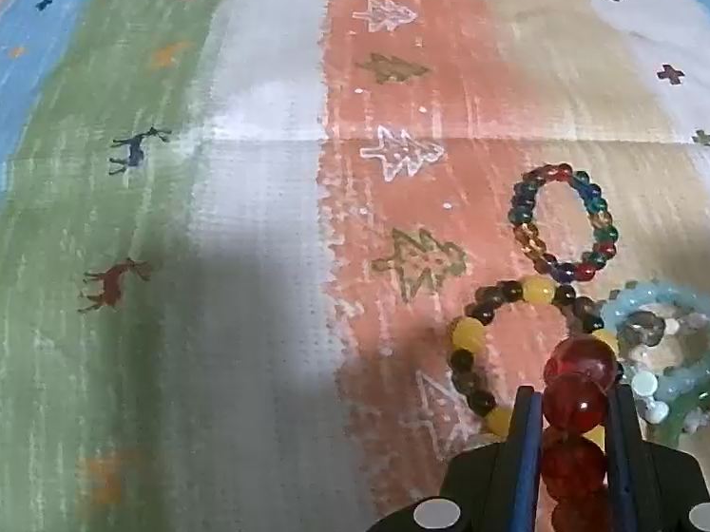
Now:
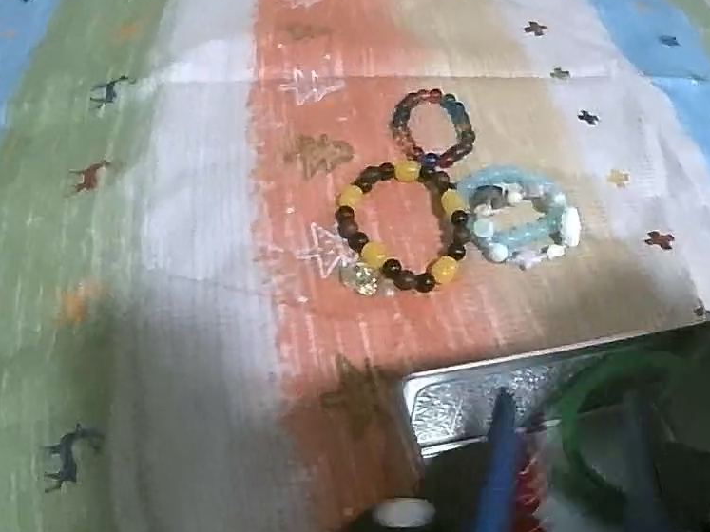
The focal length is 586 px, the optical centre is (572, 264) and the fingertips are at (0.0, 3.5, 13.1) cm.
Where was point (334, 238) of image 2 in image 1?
[448, 395]
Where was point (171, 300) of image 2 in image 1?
[237, 493]
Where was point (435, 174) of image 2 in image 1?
[575, 298]
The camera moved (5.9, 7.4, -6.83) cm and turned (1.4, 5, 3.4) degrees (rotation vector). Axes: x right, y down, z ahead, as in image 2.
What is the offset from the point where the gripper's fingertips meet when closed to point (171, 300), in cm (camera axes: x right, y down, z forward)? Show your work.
Same point in image 1: (237, 493)
Lens distortion: too large to triangulate
Depth ≈ 22.7 cm
Right of the camera ≈ -18.8 cm
Down from the camera ≈ 1.7 cm
Offset = (right, down, depth) − fingertips = (-18.8, 1.7, 22.7) − (0.0, 3.5, 13.1) = (-18.8, -1.8, 9.6) cm
Would the fingertips close on that exact spot? no
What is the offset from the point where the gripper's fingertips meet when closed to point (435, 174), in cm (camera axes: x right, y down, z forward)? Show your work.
Same point in image 1: (575, 298)
Lens distortion: small
Without the rotation = (575, 298) rotated by (-1.4, -5, -3.4) degrees = (526, 314)
Disparity in y = 314 − 174 = 140 px
Pixels from centre = 314 − 264 = 50 px
Depth = (focal length × move down − pixels from centre × move ahead) / disparity = (586 × 7.4 − 50 × (-6.83)) / 140 = (4336.4 − (-341.5)) / 140 = 4677.9 / 140 = 33.4 cm
Right of the camera ≈ -8.0 cm
Down from the camera ≈ -5.3 cm
Offset = (right, down, depth) − fingertips = (-8.0, -5.3, 33.4) − (0.0, 3.5, 13.1) = (-8.0, -8.8, 20.3) cm
Would the fingertips close on that exact spot? no
